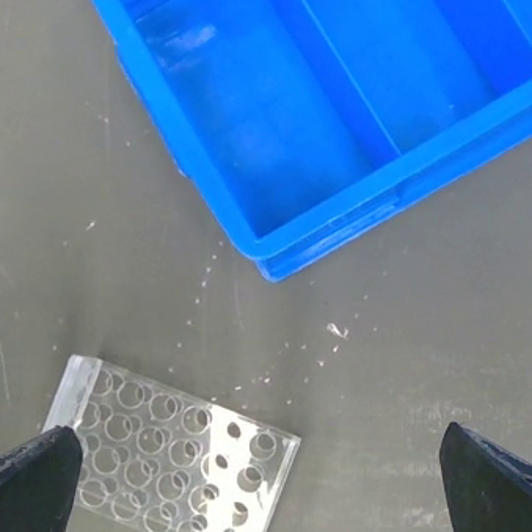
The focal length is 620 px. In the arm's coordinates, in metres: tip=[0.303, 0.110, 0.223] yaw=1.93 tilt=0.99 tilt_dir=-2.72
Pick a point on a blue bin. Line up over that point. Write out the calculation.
Blue bin: pixel (400, 85)
Spot straight below the gripper: (296, 432)
Offset right in the image ≈ 0.061 m
Offset up in the image ≈ 0.202 m
Image right, in the arm's axes = (cos(yaw), sin(yaw)) = (cos(1.93), sin(1.93)) = (-0.352, 0.936)
Image up, in the arm's axes = (-sin(yaw), cos(yaw)) = (-0.936, -0.352)
Move = offset right × image right + offset up × image up = 0.061 × (-0.352, 0.936) + 0.202 × (-0.936, -0.352) = (-0.211, -0.014) m
Target = tip + move = (0.303, 0.110) + (-0.211, -0.014) = (0.092, 0.096) m
Length of the move = √((-0.211)² + (-0.014)²) = 0.211 m
Lined up before the move (within 0.02 m)? 0.211 ≥ 0.02, so no
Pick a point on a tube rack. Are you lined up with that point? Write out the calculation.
Tube rack: pixel (173, 468)
Spot straight below the gripper: (296, 432)
Offset right in the image ≈ -0.072 m
Offset up in the image ≈ -0.021 m
Image right, in the arm's axes = (cos(yaw), sin(yaw)) = (cos(1.93), sin(1.93)) = (-0.352, 0.936)
Image up, in the arm's axes = (-sin(yaw), cos(yaw)) = (-0.936, -0.352)
Move = offset right × image right + offset up × image up = -0.072 × (-0.352, 0.936) + (-0.021) × (-0.936, -0.352) = (0.045, -0.060) m
Target = tip + move = (0.303, 0.110) + (0.045, -0.060) = (0.348, 0.050) m
Length of the move = √(0.045² + (-0.060)²) = 0.075 m
Lined up (within 0.02 m)? 0.075 ≥ 0.02, so no
